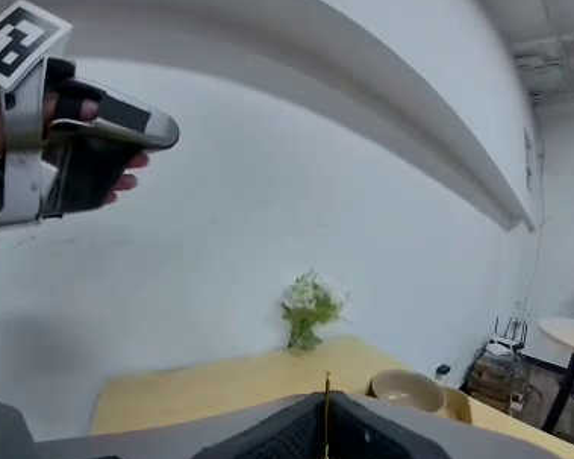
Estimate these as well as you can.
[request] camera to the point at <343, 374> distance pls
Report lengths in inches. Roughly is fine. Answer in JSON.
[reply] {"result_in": 16}
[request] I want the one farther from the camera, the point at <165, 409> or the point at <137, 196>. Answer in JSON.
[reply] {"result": "point at <137, 196>"}
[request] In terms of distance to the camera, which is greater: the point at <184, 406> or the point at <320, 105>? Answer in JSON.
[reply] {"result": "point at <320, 105>"}
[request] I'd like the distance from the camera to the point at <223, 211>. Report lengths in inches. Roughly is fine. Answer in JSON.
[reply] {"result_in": 18}
